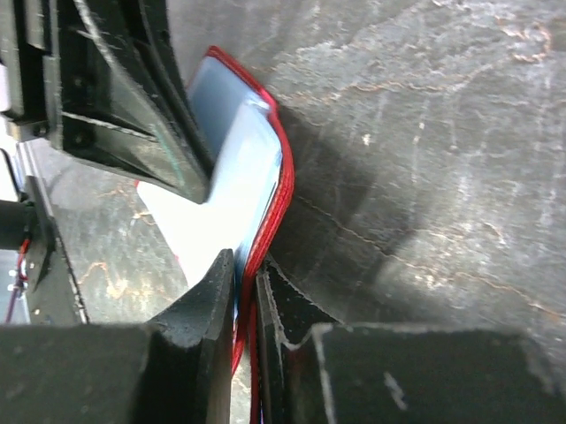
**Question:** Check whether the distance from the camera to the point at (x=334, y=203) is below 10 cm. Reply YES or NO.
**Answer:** NO.

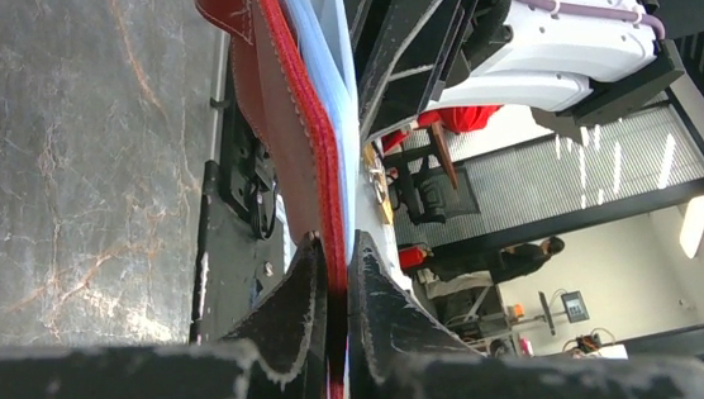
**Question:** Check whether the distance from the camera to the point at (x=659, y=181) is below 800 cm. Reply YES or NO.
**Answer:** YES.

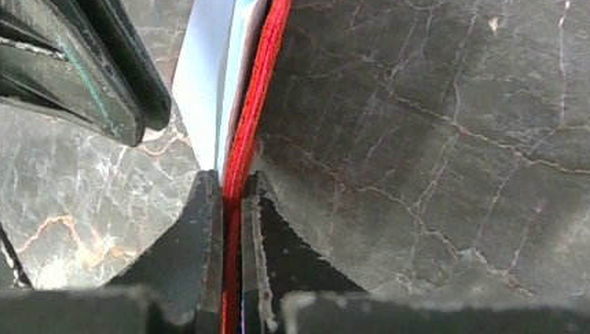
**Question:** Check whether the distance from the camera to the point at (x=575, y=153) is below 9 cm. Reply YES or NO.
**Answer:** NO.

